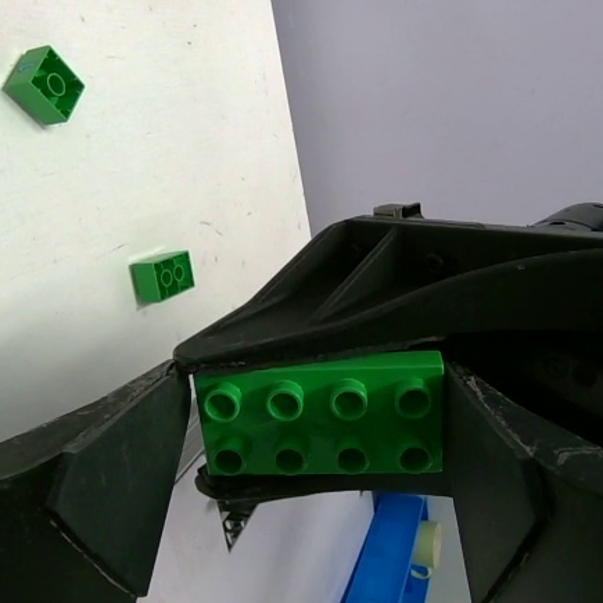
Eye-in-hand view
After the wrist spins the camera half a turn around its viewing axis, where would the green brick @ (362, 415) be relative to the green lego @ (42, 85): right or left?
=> Left
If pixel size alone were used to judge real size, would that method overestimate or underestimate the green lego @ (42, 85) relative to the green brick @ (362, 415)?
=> Underestimate
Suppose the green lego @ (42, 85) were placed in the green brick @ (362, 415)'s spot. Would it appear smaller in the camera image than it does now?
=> No
